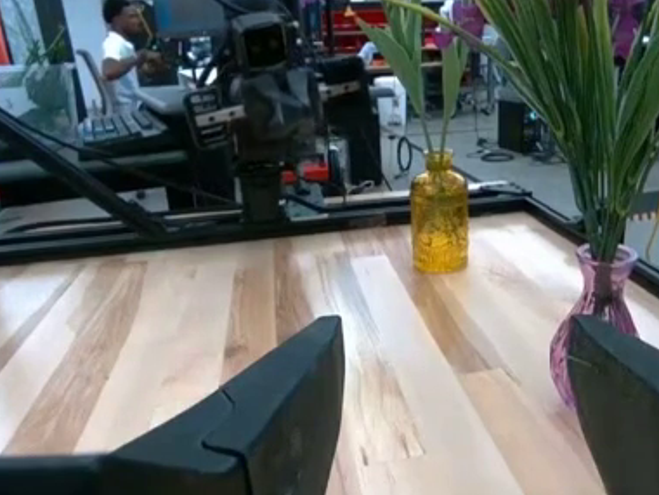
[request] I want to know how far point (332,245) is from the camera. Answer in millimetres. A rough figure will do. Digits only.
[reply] 721
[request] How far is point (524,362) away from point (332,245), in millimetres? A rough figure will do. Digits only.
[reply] 342
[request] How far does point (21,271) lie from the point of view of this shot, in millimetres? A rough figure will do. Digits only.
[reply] 727
